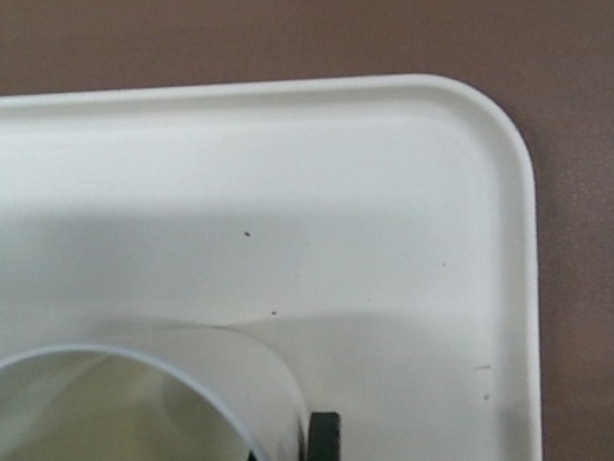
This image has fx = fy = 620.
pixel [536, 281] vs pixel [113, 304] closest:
Pixel [536, 281].
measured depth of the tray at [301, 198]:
192 millimeters.
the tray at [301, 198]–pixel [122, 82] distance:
70 millimeters.
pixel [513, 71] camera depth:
185 millimeters.
